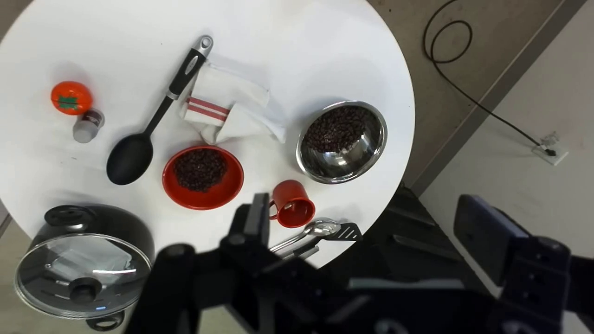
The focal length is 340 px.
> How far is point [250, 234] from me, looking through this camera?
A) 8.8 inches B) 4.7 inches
B
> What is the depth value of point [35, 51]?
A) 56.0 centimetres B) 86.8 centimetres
A
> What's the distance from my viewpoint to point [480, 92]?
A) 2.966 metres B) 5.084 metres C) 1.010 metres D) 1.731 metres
D
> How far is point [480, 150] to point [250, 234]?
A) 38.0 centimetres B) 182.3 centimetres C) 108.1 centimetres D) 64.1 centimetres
B
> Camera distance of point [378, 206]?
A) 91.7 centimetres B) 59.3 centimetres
A
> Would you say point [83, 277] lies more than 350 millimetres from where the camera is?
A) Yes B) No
A
